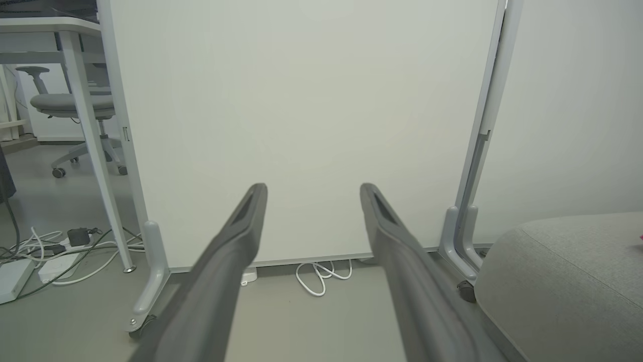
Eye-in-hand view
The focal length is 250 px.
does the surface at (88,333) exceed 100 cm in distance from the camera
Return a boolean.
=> False
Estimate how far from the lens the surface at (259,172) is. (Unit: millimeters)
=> It's roughly 706 mm from the lens.
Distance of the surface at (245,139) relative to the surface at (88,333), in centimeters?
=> That's roughly 68.1 cm.
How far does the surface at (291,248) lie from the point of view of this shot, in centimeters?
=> Around 80.7 cm.
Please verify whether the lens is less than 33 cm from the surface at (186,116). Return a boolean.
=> False
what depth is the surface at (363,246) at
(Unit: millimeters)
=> Looks like 846 mm.
